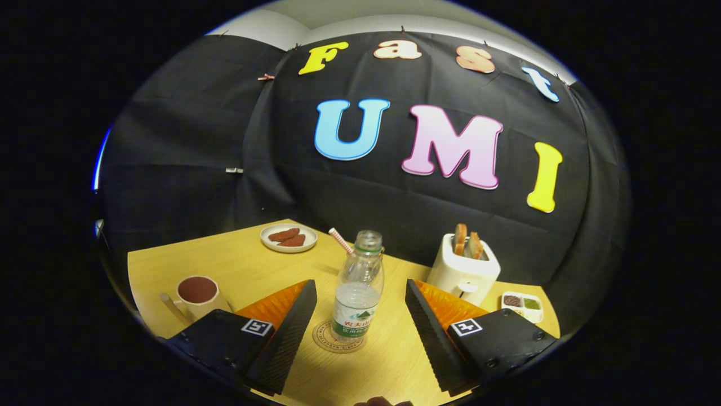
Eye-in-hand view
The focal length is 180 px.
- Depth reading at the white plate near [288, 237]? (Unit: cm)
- Around 59.8 cm.
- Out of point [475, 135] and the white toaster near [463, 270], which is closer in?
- The white toaster near [463, 270].
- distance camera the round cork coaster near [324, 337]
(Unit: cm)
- Around 23.0 cm.
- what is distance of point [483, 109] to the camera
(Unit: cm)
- Around 45.4 cm.
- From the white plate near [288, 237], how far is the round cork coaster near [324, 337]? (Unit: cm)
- Around 43.9 cm.
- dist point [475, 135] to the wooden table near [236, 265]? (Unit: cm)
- Around 84.6 cm.
